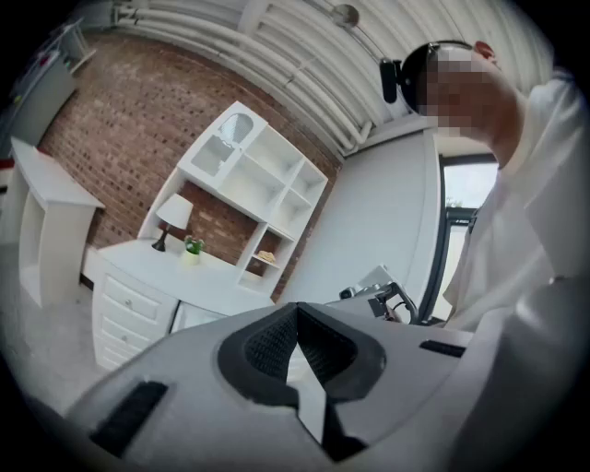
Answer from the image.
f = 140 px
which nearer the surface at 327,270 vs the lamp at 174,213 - The lamp at 174,213
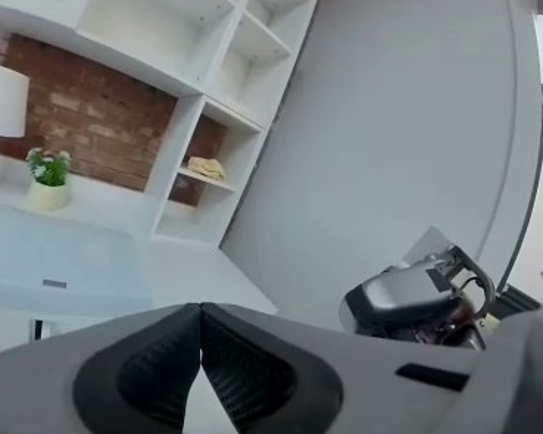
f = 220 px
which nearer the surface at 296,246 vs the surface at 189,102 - The surface at 189,102
